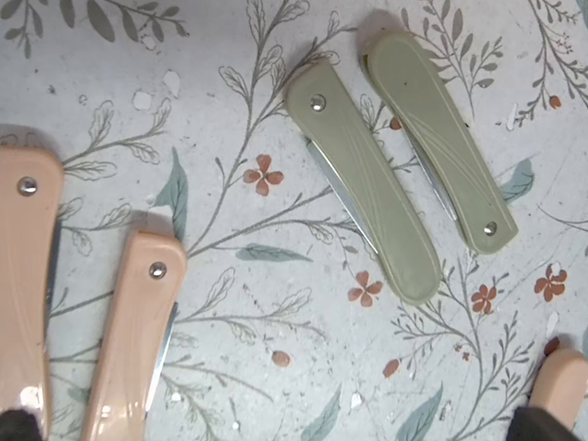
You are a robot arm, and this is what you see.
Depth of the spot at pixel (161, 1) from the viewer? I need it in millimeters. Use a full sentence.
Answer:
From the lens, the spot at pixel (161, 1) is about 163 mm away.
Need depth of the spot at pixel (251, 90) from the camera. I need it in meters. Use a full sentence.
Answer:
The spot at pixel (251, 90) sits 0.178 m from the camera.
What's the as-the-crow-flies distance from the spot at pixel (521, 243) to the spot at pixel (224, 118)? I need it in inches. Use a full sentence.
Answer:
The direct distance between the spot at pixel (521, 243) and the spot at pixel (224, 118) works out to 5.6 in.
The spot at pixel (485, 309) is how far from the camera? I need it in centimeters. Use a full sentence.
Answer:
The camera is separated from the spot at pixel (485, 309) by 23.0 cm.
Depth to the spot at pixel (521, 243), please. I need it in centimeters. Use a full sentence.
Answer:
The spot at pixel (521, 243) lies at roughly 22.7 cm from the camera.
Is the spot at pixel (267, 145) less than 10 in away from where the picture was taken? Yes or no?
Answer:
yes
